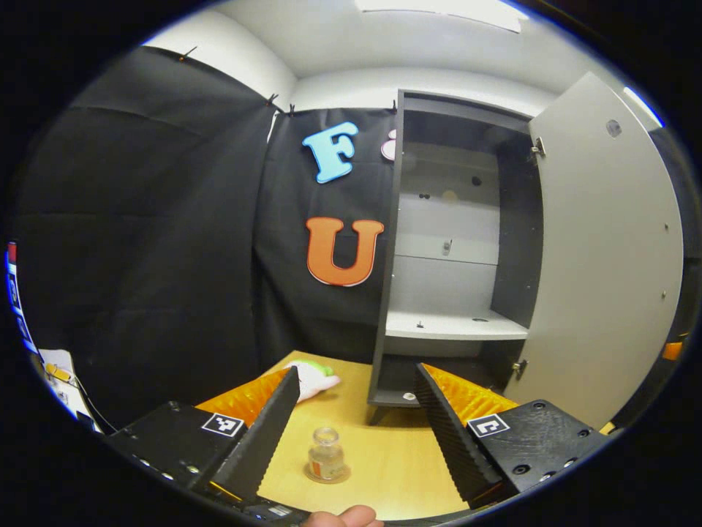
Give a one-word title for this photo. Workspace
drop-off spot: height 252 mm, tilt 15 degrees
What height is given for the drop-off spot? 252 mm
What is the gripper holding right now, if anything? nothing
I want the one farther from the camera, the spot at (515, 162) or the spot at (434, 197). spot at (434, 197)
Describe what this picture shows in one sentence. A fisheye view from a gripper shows a small glass jar on a wooden table, with an open grey cabinet and colourful letters on a black curtain behind it.
